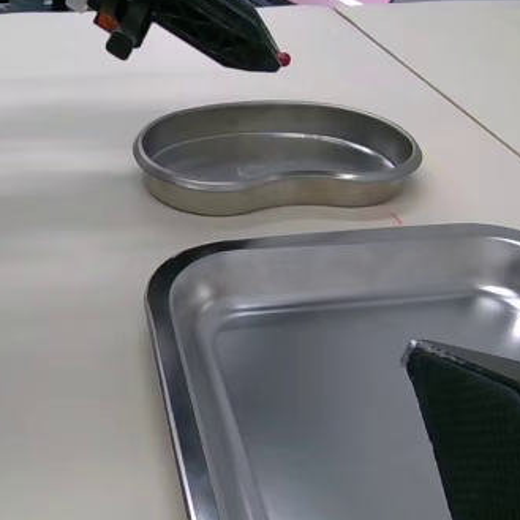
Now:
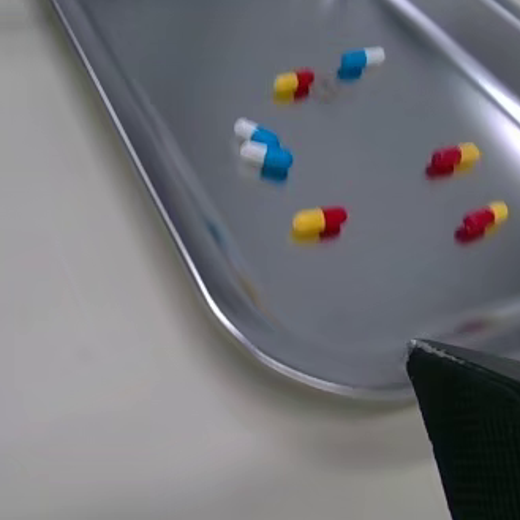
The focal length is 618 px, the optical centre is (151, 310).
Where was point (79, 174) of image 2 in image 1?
out of view
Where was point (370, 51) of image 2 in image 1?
out of view
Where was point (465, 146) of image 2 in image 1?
out of view
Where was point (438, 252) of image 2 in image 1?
out of view
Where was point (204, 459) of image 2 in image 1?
out of view
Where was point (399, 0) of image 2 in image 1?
out of view
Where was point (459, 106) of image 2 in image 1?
out of view
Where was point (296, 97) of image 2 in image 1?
out of view
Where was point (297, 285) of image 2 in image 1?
out of view
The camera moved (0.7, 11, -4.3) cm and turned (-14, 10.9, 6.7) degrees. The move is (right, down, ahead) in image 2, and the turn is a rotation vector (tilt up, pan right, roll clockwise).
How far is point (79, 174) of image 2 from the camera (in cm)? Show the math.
Same point in image 1: out of view, so can't triangulate
Estimated depth ~ 23.8 cm
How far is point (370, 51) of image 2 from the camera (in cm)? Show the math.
Same point in image 1: out of view, so can't triangulate
Estimated depth ~ 30.2 cm
